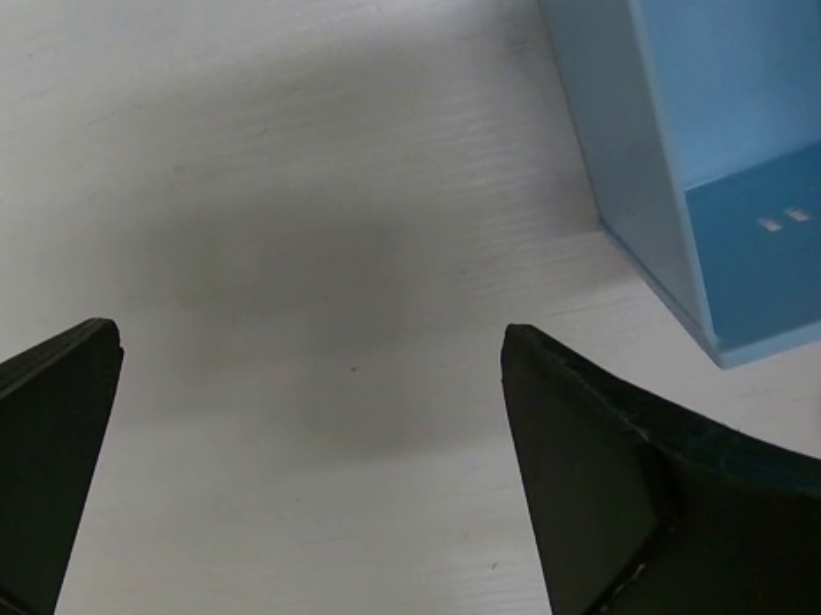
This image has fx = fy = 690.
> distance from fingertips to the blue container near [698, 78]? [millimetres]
approximately 136 mm
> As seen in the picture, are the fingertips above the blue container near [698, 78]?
no
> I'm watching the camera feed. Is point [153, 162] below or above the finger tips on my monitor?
above
